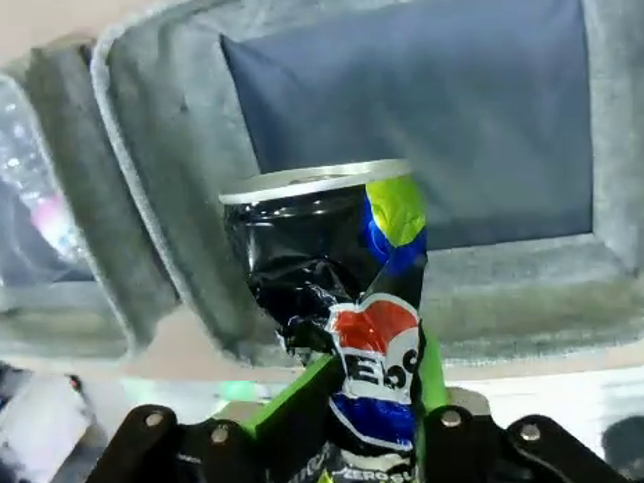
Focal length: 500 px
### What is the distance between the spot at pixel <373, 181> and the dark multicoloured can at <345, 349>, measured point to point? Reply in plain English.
Somewhere around 41mm.

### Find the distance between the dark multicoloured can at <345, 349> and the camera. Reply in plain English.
Roughly 119mm.

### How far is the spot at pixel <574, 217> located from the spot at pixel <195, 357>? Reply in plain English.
roughly 336mm

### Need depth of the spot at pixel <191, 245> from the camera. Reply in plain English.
About 300mm from the camera.

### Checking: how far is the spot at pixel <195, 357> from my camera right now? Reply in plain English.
Its depth is about 442mm.

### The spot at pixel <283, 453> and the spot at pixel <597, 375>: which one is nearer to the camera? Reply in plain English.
The spot at pixel <283, 453>, it seems.

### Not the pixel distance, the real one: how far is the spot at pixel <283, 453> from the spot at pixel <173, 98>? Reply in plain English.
~240mm

